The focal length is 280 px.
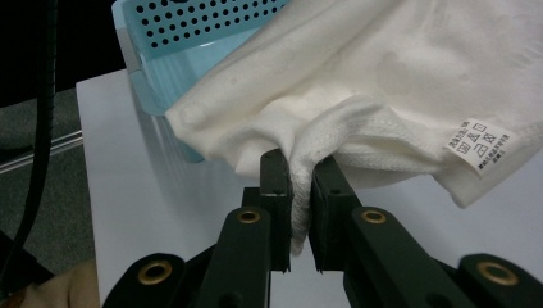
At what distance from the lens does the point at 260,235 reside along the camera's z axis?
0.206 ft

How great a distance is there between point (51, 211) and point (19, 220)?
0.301 feet

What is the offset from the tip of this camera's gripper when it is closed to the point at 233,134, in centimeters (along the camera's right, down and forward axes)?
(-2.4, -1.5, 0.2)

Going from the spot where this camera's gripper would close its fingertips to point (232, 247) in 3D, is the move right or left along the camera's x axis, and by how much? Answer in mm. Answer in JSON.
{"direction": "left", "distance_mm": 17}

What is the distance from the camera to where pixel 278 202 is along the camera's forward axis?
77 mm

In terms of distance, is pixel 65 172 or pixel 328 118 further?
pixel 65 172

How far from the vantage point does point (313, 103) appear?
115 mm

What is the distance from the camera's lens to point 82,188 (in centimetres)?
102.6

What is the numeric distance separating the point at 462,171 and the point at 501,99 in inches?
1.12

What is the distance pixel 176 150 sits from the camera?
0.965ft

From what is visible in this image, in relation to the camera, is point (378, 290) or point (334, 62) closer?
point (378, 290)

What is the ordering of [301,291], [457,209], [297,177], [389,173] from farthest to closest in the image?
[457,209] → [301,291] → [389,173] → [297,177]

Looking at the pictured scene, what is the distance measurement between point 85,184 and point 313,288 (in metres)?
1.103

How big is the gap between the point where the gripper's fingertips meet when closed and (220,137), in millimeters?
34

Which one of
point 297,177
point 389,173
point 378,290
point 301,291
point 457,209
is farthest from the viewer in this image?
point 457,209

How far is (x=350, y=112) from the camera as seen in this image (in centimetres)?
9.4

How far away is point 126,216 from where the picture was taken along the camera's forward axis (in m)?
0.253

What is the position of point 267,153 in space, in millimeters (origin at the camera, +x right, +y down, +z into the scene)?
(-1, 0, 102)

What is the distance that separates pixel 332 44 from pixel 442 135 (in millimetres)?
54

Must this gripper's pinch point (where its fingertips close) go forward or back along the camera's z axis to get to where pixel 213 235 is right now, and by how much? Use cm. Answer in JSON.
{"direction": "forward", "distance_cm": 12.5}

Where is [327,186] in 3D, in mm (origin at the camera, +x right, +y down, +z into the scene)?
(16, 9, 79)

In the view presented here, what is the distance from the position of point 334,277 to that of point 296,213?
0.148 m

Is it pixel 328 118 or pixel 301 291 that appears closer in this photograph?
pixel 328 118

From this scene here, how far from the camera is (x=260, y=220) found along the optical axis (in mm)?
68

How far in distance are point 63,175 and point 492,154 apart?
1.301 metres

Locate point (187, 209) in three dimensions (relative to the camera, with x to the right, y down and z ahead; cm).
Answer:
(-7.6, 5.1, 25.4)

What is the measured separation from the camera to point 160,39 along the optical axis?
0.366 m
